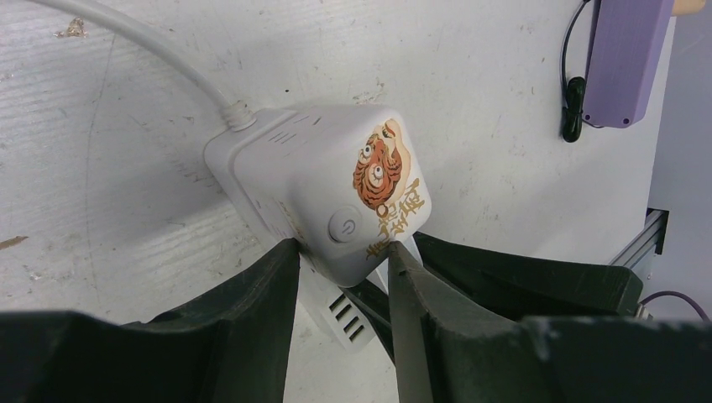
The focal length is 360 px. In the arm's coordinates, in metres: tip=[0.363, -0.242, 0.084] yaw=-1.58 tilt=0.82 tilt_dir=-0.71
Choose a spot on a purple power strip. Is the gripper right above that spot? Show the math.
Purple power strip: pixel (634, 20)
Where the gripper would land: (341, 247)
Error right in the picture ≈ 0.353 m
Error up in the picture ≈ 0.129 m
Picture right, in the arm's axes = (cos(yaw), sin(yaw)) = (cos(-1.58), sin(-1.58)) = (-0.009, -1.000)
Picture up, in the arm's axes = (-sin(yaw), cos(yaw)) = (1.000, -0.009)
Move = error right × picture right + error up × picture up = 0.353 × (-0.009, -1.000) + 0.129 × (1.000, -0.009) = (0.126, -0.354) m
Goal = tip + move = (0.363, -0.242) + (0.126, -0.354) = (0.489, -0.596) m
Length of the move = √(0.126² + (-0.354)²) = 0.376 m
Lined up (within 0.02 m)? 0.376 ≥ 0.02, so no
